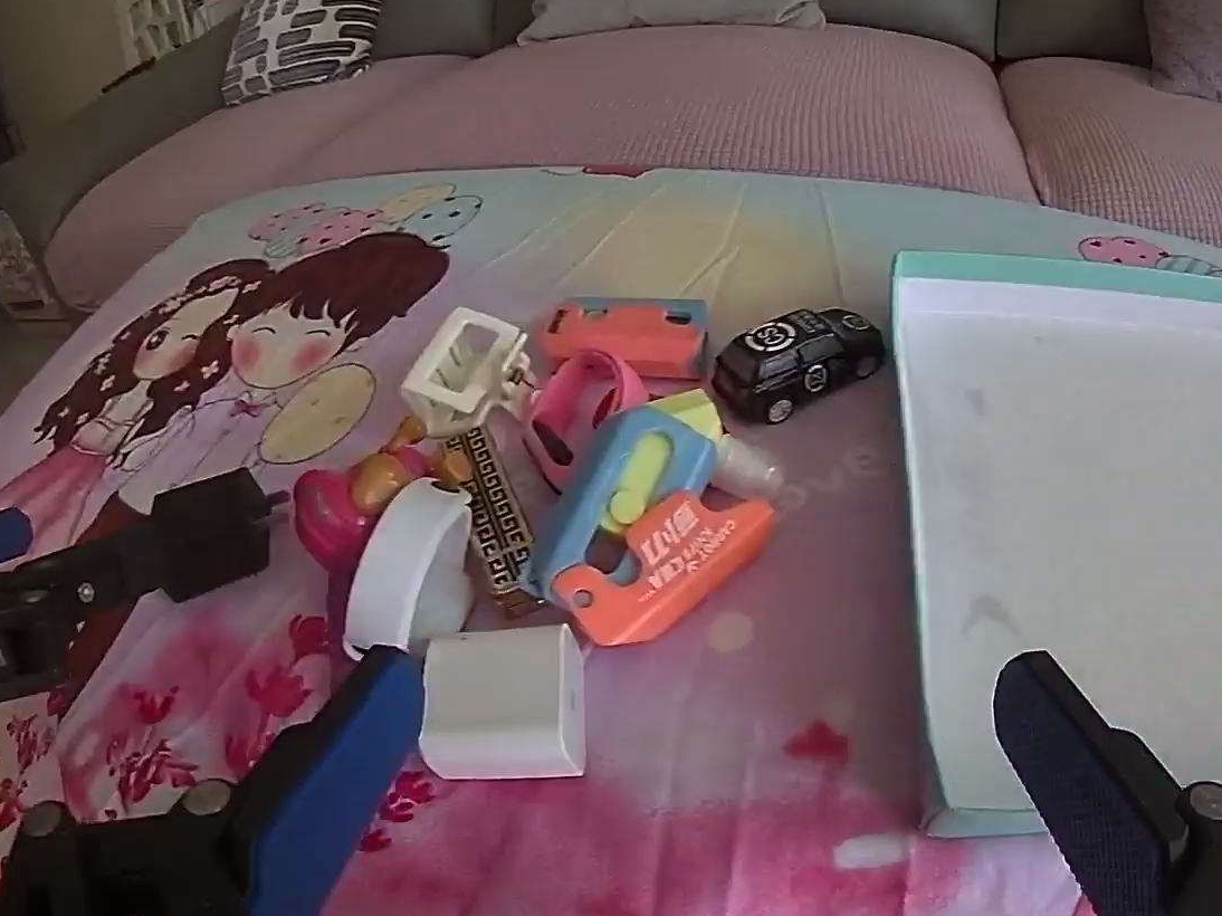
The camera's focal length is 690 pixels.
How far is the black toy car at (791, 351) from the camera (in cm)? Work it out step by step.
Actual span ≈ 3.4 cm
Edges: (775, 319), (816, 397)
Span in the image = √((816 − 775)² + (397 − 319)²) = 88 px
Distance = focal length × actual span ÷ span in the image = 690 × 3.4 ÷ 88 = 26.7 cm
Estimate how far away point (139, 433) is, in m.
0.299
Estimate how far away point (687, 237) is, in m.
0.361
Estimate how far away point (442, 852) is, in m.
0.157
